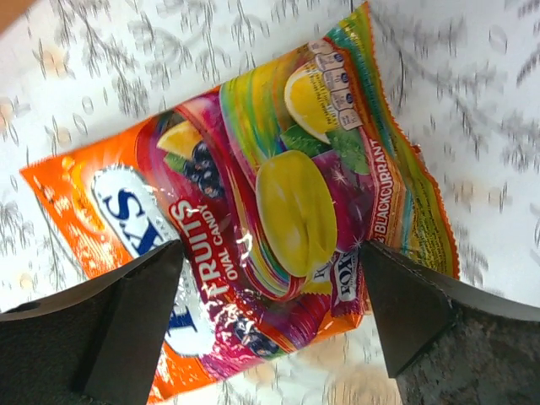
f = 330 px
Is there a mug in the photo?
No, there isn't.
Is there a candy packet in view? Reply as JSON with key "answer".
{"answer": "yes"}
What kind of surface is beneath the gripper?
A white, plant-patterned surface
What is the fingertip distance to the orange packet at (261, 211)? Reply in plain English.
The separation between the fingertips and the orange packet at (261, 211) measures 2.1cm.
